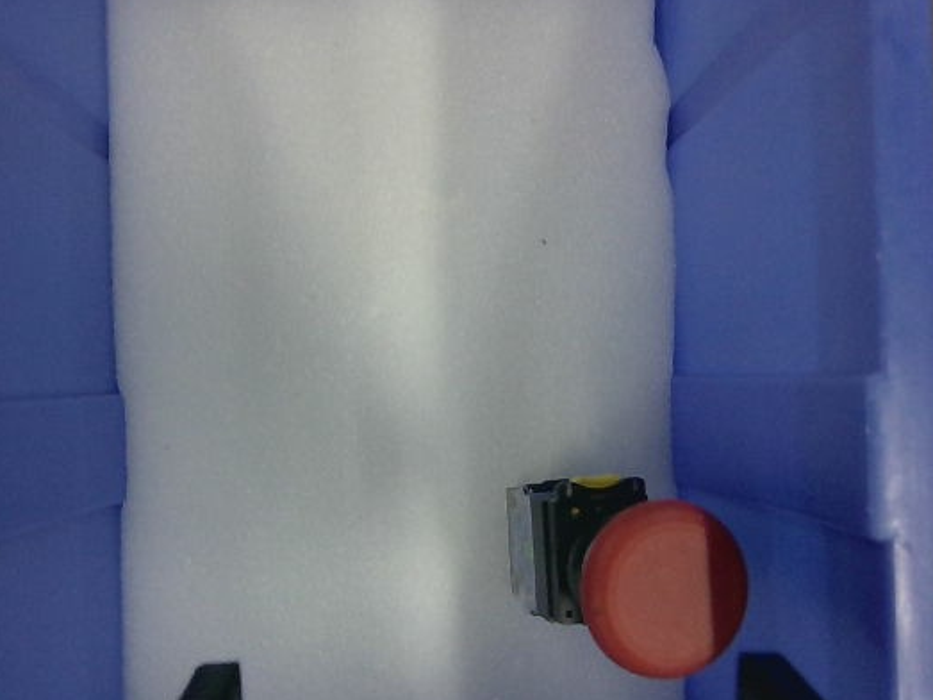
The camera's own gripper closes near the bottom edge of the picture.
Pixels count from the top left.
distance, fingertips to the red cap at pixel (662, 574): 0.05 m
